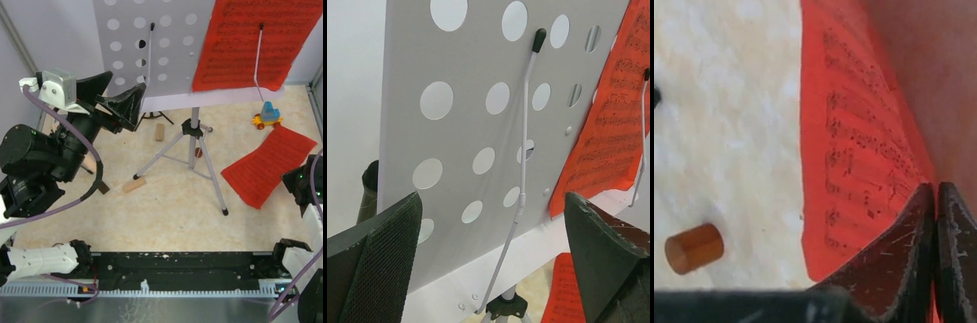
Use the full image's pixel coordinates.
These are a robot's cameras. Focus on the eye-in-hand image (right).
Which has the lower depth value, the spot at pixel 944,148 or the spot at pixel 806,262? spot at pixel 944,148
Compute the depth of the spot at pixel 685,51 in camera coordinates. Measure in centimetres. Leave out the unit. 38.9
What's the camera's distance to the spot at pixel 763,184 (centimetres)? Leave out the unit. 35.9
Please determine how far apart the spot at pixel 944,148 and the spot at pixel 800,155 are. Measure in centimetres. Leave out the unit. 10.8
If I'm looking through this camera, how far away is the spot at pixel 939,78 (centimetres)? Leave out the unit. 23.2
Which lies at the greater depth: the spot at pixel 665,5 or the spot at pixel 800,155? spot at pixel 665,5
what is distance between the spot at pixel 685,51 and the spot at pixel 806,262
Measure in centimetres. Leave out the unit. 17.2
